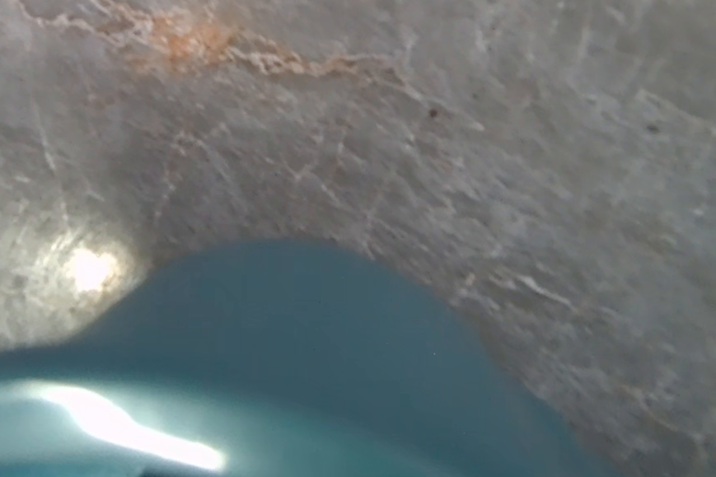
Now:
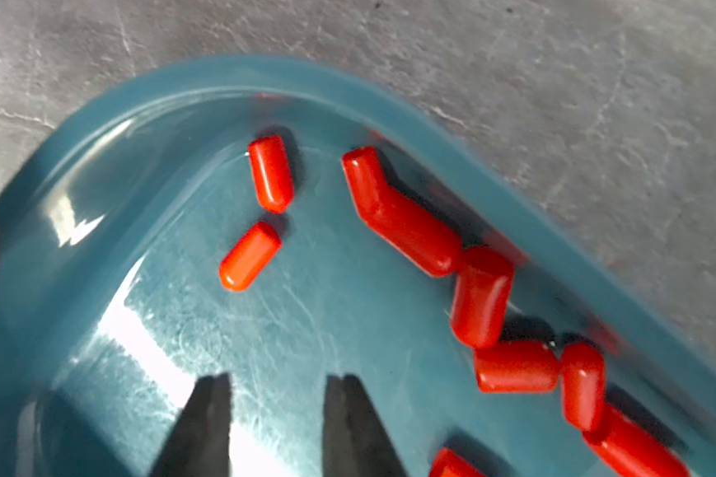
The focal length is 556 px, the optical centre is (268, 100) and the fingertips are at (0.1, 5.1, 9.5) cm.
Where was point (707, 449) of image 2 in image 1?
out of view
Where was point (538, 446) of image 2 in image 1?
out of view
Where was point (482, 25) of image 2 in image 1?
[605, 150]
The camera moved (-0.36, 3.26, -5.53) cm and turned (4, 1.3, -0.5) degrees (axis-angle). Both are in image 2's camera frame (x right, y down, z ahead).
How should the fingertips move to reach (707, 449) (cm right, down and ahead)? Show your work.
Match in image 1: out of view, so can't triangulate
Estimated depth ≈ 13.1 cm
Right of the camera ≈ 10.3 cm
Down from the camera ≈ 7.7 cm
From the fingertips = (right, down, depth) - fingertips = (10.3, 7.7, 13.1) - (0.1, 5.1, 9.5) = (10.2, 2.6, 3.6) cm
Would the fingertips close on that exact spot? no
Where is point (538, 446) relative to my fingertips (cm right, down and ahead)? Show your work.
Match in image 1: out of view, so can't triangulate
Estimated depth ≈ 13.8 cm
Right of the camera ≈ 6.7 cm
Down from the camera ≈ 8.0 cm
From the fingertips = (right, down, depth) - fingertips = (6.7, 8.0, 13.8) - (0.1, 5.1, 9.5) = (6.6, 2.9, 4.3) cm
Would the fingertips close on that exact spot? no
